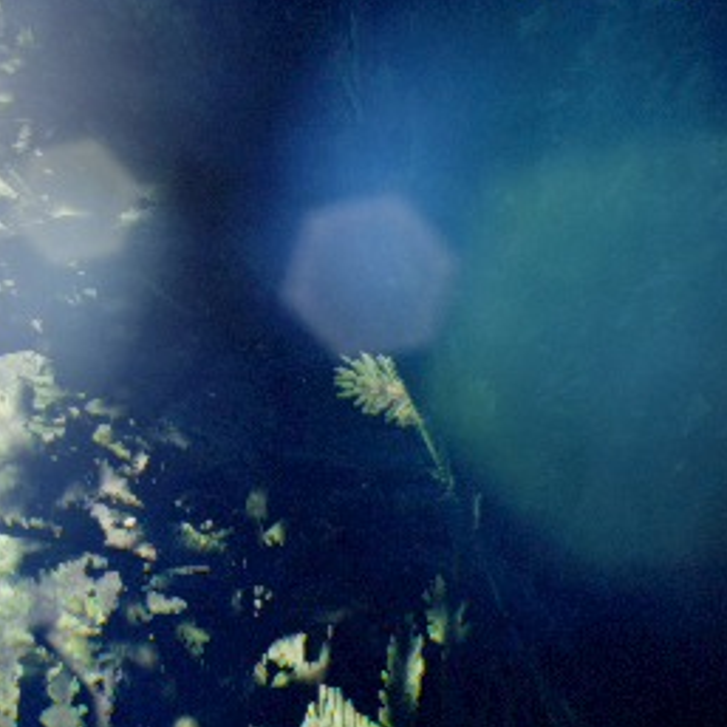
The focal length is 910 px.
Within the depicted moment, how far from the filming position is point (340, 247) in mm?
5635

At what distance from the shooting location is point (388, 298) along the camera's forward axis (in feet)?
18.6

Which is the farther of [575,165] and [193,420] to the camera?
[575,165]

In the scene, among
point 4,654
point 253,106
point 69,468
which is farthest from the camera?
point 253,106

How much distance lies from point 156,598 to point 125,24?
407cm

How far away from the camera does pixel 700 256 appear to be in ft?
15.0

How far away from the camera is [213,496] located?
24.0ft

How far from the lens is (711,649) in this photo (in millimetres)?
4356

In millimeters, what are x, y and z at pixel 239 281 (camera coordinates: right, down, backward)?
(-804, -530, -5698)

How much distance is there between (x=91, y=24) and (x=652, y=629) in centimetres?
541

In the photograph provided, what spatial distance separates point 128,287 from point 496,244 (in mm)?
3044

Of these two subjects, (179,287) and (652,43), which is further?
(179,287)

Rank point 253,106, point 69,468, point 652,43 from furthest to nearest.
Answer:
1. point 253,106
2. point 652,43
3. point 69,468

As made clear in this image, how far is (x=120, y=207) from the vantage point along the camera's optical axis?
6.82m

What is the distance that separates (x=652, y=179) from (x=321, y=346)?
2.63 m

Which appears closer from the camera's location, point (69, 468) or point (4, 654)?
point (4, 654)

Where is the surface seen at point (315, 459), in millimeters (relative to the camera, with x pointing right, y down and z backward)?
(-290, 499, -5061)

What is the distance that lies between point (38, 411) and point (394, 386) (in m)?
16.6

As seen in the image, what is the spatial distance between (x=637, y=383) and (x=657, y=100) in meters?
1.53

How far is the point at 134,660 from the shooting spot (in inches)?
214

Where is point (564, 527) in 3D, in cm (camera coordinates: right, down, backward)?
(99, 81, -511)

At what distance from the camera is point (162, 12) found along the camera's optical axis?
223 inches

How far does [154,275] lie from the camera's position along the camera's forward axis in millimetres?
6956
